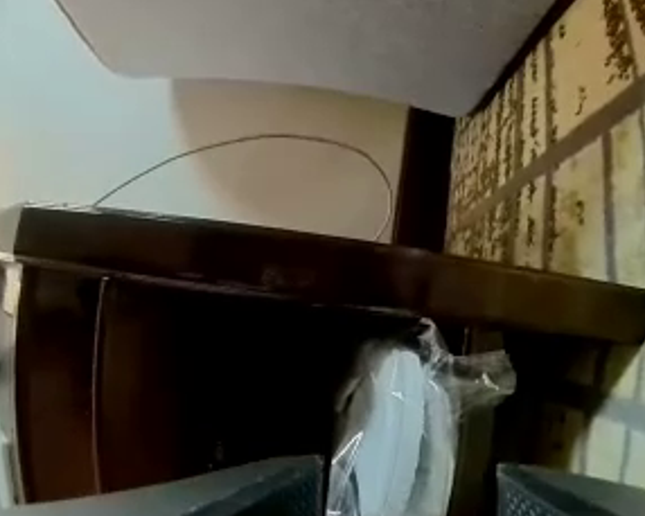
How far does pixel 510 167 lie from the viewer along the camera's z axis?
0.385 m

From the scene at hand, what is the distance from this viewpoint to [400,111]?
2.464 ft

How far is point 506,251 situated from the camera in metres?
0.358

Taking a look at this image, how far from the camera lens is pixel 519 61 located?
39.1cm

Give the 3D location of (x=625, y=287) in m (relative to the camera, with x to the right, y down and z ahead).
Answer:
(0.175, 0.014, 0.149)

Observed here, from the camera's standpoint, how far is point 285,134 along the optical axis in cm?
74.9

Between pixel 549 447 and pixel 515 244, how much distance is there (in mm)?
219

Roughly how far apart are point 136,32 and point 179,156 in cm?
28.1

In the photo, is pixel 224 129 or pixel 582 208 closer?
pixel 582 208

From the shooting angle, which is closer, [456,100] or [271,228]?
[271,228]

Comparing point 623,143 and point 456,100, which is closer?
point 623,143

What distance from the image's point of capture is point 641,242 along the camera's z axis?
0.154 metres

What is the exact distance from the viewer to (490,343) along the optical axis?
0.503 ft

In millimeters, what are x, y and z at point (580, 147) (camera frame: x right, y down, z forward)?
(218, -105, 238)

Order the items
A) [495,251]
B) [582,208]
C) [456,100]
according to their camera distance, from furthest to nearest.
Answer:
[456,100] > [495,251] > [582,208]

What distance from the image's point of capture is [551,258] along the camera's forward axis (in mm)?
259

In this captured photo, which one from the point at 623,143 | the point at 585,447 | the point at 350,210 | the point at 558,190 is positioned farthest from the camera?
the point at 350,210

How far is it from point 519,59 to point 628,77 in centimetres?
25.6

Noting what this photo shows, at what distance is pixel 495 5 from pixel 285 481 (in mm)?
462

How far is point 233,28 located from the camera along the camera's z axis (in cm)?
48.0

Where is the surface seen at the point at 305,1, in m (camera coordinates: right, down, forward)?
(-0.036, -0.327, 0.396)

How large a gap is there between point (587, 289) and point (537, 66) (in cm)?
33.8

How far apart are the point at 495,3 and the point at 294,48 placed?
305 mm
